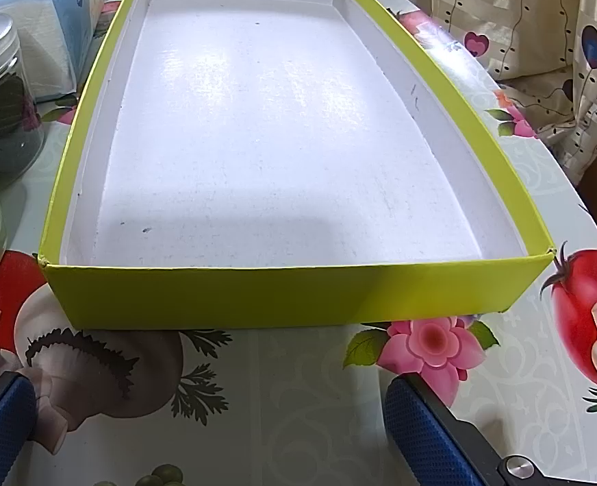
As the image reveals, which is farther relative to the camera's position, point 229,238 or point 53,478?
point 229,238

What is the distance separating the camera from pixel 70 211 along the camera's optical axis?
104mm

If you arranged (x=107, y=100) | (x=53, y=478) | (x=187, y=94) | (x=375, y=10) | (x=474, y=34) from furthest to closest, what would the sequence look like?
1. (x=474, y=34)
2. (x=375, y=10)
3. (x=187, y=94)
4. (x=107, y=100)
5. (x=53, y=478)

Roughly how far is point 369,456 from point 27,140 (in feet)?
0.56

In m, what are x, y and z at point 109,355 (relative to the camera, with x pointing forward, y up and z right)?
(0.109, -0.033, -0.053)

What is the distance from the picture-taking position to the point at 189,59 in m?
0.21

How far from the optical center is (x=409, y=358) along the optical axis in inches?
4.97

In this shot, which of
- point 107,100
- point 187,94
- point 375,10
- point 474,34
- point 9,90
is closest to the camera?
point 9,90

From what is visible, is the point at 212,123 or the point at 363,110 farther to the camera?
the point at 363,110

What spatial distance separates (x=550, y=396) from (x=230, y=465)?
114mm

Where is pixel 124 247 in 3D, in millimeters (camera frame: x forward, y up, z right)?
(130, -1, -57)

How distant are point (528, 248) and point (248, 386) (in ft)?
0.33

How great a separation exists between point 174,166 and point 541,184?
178mm

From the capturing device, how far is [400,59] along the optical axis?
0.21 metres

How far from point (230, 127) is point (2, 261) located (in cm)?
10.8

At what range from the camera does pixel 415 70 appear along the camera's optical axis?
7.82 inches

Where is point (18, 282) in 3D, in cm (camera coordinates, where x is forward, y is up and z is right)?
(11.6, -1.3, -9.2)

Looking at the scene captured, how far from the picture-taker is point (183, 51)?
0.706ft

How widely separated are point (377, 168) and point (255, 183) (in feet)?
0.18

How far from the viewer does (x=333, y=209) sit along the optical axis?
0.15 m

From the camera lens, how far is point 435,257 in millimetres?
149

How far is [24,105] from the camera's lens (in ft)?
0.45

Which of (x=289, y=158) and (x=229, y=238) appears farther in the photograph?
(x=289, y=158)
